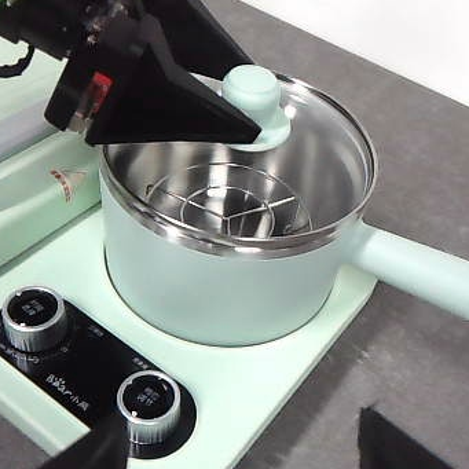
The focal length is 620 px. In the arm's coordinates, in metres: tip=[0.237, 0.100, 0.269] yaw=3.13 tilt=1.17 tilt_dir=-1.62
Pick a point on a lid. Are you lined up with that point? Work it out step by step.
Lid: at (319, 128)
Going straight down, the gripper lands: below the picture
Error right in the picture ≈ 0.054 m
Error up in the picture ≈ 0.269 m
Picture right, in the arm's axes = (cos(yaw), sin(yaw)) = (cos(3.13), sin(3.13)) = (-1.000, 0.012)
Picture up, in the arm's axes = (-sin(yaw), cos(yaw)) = (-0.012, -1.000)
Move = error right × picture right + error up × picture up = 0.054 × (-1.000, 0.012) + 0.269 × (-0.012, -1.000) = (-0.057, -0.268) m
Target = tip + move = (0.237, 0.100) + (-0.057, -0.268) = (0.180, -0.168) m
Distance to move = √((-0.057)² + (-0.268)²) = 0.274 m
Lined up (within 0.02 m)? 0.274 ≥ 0.02, so no
